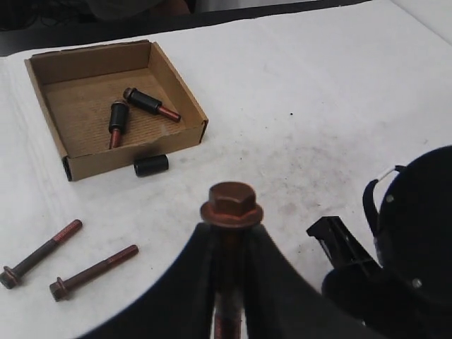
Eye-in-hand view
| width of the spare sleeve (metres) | 0.019 |
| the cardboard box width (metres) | 0.157 |
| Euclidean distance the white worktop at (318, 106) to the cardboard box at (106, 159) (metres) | 0.308 |
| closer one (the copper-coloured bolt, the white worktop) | copper-coloured bolt |
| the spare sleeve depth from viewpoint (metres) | 0.366 |
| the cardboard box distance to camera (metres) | 0.347 |
